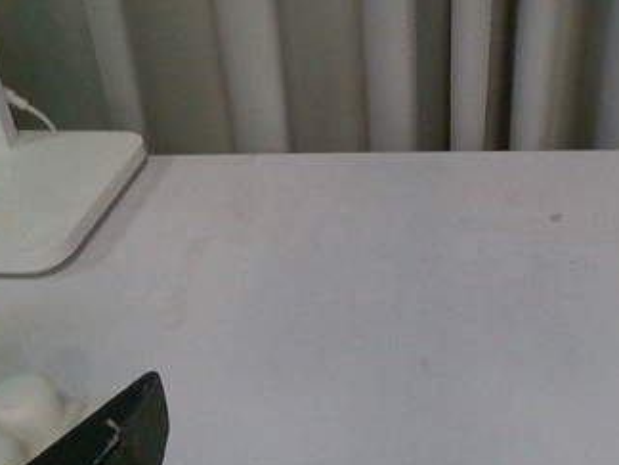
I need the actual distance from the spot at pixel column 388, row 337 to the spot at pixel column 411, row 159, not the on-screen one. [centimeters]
19.0 cm
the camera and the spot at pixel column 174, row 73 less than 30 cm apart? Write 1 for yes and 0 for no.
0
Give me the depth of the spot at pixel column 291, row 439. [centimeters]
32.2 cm
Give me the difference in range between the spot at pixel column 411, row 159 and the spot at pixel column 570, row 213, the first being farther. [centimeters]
7.7 cm
